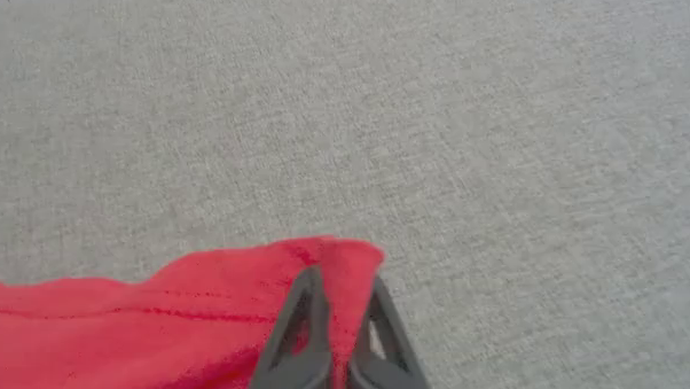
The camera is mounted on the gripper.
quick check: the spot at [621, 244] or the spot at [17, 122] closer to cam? Between the spot at [621, 244] and the spot at [17, 122], the lens is nearest to the spot at [621, 244].
